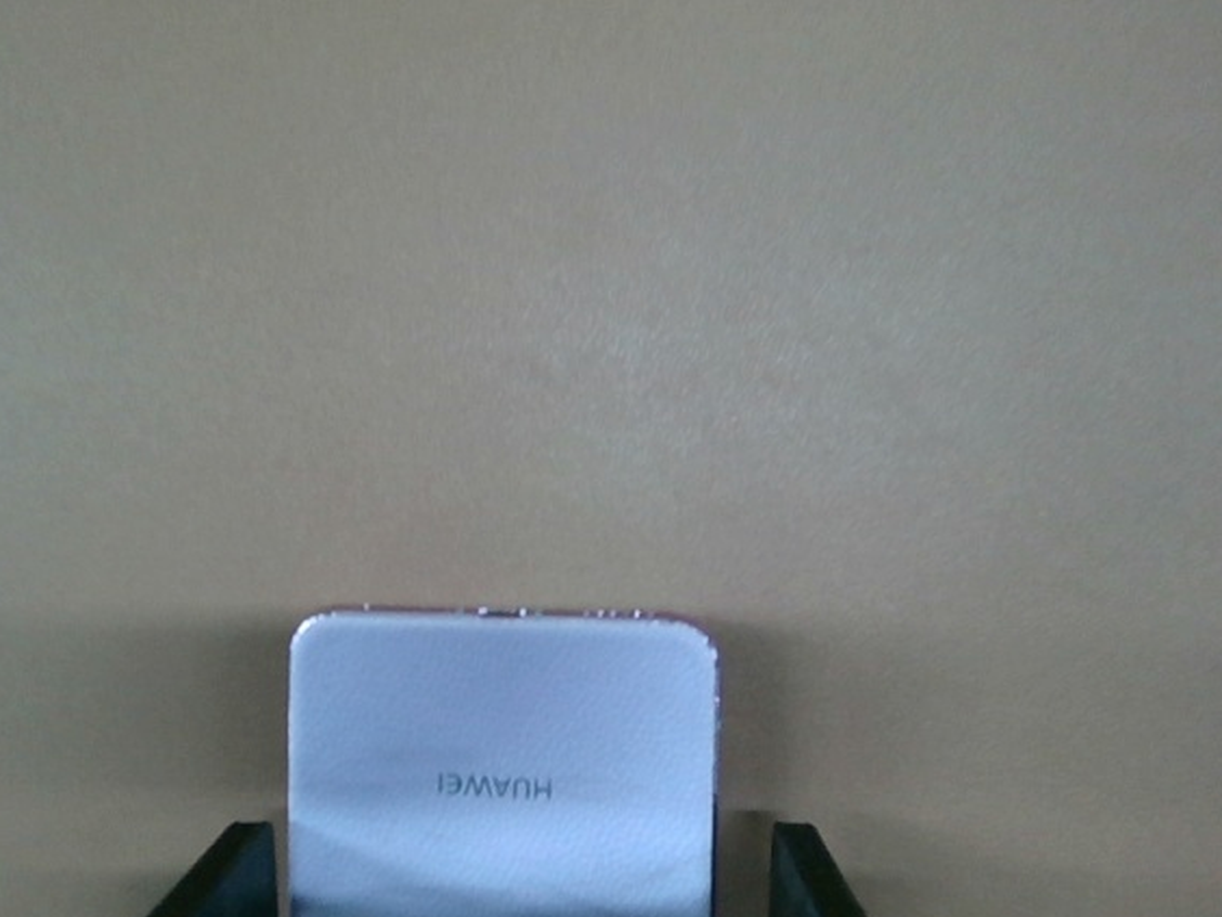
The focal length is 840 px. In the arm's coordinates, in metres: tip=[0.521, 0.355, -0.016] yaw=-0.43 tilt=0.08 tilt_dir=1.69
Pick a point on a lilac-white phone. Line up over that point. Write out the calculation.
Lilac-white phone: pixel (501, 822)
Spot straight below the gripper: (523, 843)
Gap right in the image ≈ -0.001 m
Gap up in the image ≈ 0.013 m
Image right, in the arm's axes = (cos(yaw), sin(yaw)) = (cos(-0.43), sin(-0.43)) = (0.909, -0.417)
Image up, in the arm's axes = (-sin(yaw), cos(yaw)) = (0.417, 0.909)
Move = gap right × image right + gap up × image up = -0.001 × (0.909, -0.417) + 0.013 × (0.417, 0.909) = (0.005, 0.012) m
New position = tip + move = (0.521, 0.355) + (0.005, 0.012) = (0.526, 0.367) m
Distance to move = √(0.005² + 0.012²) = 0.013 m
Lined up to begin with (within 0.02 m)? 0.013 < 0.02, so yes
